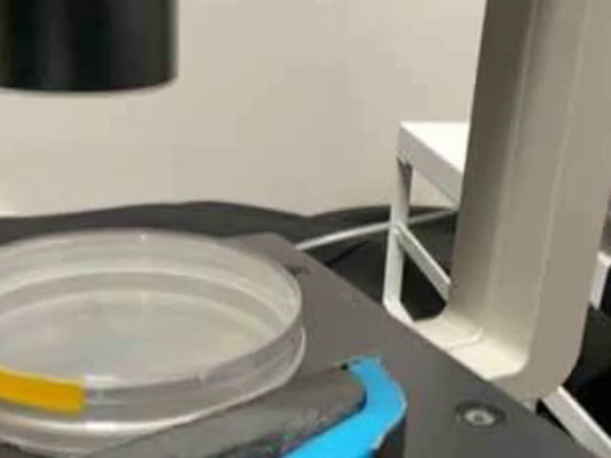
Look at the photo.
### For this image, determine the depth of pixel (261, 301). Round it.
22cm.

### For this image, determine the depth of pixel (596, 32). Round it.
22cm.

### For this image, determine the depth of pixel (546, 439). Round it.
20cm.

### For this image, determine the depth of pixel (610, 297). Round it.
36cm.

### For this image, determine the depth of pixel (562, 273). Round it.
24cm.

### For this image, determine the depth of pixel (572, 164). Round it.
23cm.

